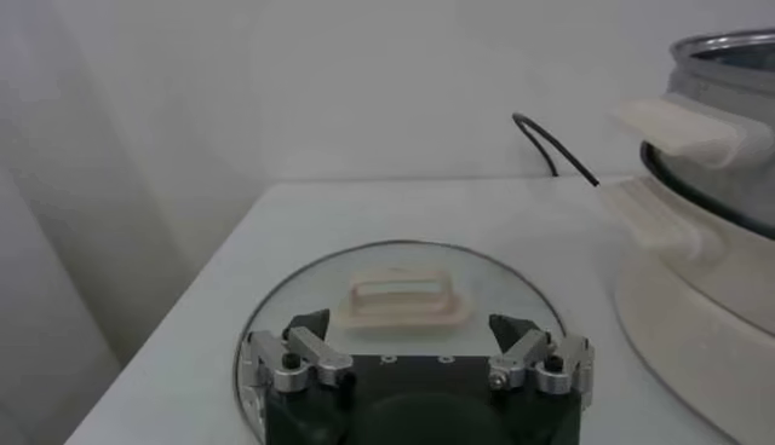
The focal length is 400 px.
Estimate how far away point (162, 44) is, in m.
0.541
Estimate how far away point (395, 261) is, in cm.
42.5
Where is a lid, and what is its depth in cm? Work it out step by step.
Position in the image: (510, 300)
Edges: (266, 295), (546, 300)
Size in the image = sqrt((546 - 266)^2 + (300 - 295)^2) = 280 px
Actual size ≈ 27.1 cm
Distance = focal length * actual size / size in the image = 400 * 27.1 / 280 = 38.7 cm
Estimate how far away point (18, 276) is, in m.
0.517
